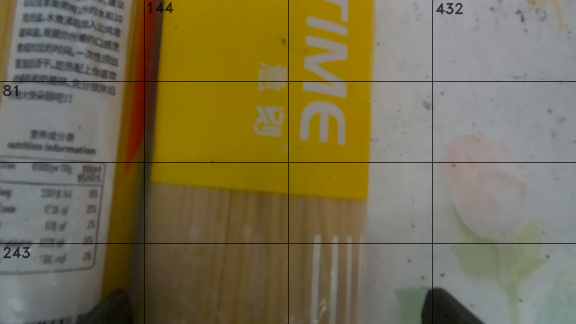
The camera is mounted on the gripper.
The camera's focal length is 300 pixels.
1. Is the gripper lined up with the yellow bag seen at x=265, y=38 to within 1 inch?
nope
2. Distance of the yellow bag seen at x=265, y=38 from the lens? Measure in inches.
3.8
